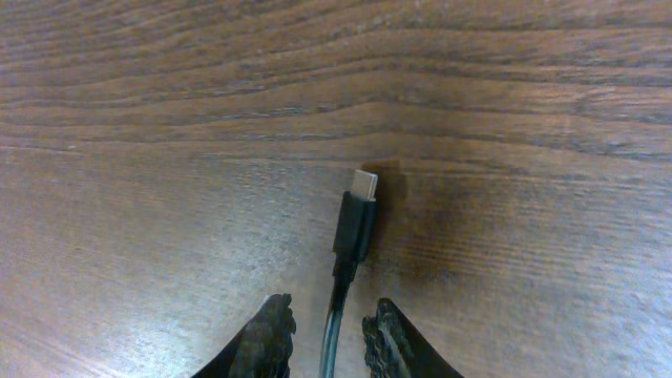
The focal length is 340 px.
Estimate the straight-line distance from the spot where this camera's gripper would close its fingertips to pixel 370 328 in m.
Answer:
0.022

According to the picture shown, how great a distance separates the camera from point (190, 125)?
128 mm

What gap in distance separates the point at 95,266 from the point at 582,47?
234 millimetres

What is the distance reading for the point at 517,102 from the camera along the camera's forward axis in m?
0.077

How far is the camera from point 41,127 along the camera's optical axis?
7.12 inches

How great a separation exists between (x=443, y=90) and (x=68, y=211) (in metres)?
0.209

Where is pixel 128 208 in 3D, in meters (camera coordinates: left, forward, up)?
(0.097, 0.161, -0.010)

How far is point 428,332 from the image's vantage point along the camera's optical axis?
103 millimetres

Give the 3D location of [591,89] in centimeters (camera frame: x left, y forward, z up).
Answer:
(-5.4, 7.1, 2.1)

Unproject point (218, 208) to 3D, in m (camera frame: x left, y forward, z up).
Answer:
(0.044, 0.132, -0.008)

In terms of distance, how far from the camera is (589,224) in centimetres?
7.7

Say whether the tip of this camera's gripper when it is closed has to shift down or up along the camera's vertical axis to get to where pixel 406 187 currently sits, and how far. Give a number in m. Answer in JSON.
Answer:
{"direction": "up", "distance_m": 0.035}

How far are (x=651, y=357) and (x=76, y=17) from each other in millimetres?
224

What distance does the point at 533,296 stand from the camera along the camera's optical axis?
86 mm

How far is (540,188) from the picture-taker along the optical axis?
0.080 m

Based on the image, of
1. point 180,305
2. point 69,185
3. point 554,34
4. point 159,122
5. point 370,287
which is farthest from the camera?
point 69,185

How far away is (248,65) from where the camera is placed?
0.358 feet

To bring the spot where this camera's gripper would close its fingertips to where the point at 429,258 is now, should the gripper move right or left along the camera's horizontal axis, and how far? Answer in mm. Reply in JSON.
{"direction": "right", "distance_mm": 28}

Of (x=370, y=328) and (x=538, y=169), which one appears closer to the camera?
(x=538, y=169)

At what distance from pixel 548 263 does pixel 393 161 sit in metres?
0.046

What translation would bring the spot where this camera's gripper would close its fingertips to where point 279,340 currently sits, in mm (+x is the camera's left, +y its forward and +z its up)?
(11, -20, 1)

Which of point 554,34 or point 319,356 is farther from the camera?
point 319,356

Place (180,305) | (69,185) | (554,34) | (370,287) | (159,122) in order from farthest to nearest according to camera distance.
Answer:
(69,185)
(180,305)
(159,122)
(370,287)
(554,34)

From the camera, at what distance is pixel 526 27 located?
0.240 feet

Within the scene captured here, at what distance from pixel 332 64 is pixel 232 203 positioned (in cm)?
6.4

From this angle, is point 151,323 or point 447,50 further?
point 151,323
